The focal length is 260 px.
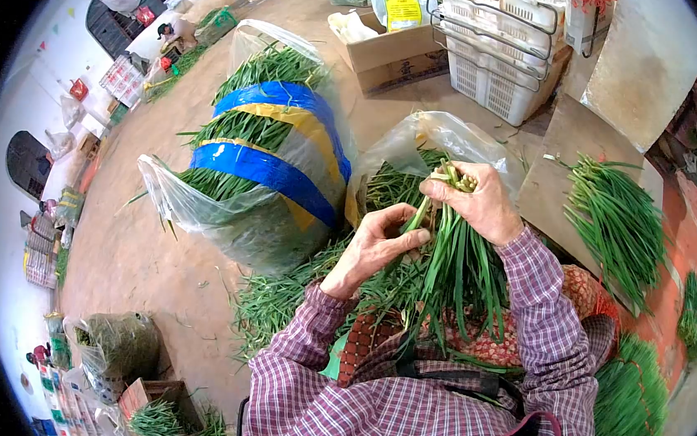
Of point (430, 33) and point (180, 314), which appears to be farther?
point (180, 314)

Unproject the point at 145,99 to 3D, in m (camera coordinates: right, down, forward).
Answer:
(-2.991, -1.723, 2.498)

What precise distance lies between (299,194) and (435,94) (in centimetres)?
91.1

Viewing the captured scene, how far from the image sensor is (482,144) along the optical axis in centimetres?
54.4

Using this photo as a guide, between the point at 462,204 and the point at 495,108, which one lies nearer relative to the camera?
the point at 462,204

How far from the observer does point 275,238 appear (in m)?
0.57

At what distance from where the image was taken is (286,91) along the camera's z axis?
476 mm

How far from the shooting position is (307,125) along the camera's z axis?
493 mm

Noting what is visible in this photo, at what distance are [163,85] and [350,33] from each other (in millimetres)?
3238

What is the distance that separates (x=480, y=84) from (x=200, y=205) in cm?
105.1

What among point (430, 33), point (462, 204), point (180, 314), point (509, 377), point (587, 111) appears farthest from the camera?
point (180, 314)

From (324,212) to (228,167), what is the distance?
289 millimetres

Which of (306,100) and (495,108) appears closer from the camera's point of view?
(306,100)

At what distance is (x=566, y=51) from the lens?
52.1cm

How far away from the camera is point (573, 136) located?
401 millimetres

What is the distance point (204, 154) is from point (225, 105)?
139mm

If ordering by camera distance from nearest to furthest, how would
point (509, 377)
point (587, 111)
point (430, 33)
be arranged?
1. point (509, 377)
2. point (587, 111)
3. point (430, 33)

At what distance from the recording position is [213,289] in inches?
38.81

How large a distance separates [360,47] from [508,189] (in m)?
0.82

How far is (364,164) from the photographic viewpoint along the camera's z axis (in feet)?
2.43

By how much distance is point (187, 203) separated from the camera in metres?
0.40

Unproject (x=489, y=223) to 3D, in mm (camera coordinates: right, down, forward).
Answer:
(139, 5, 226)

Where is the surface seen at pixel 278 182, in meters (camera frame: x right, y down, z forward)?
(-0.134, -0.067, 0.474)
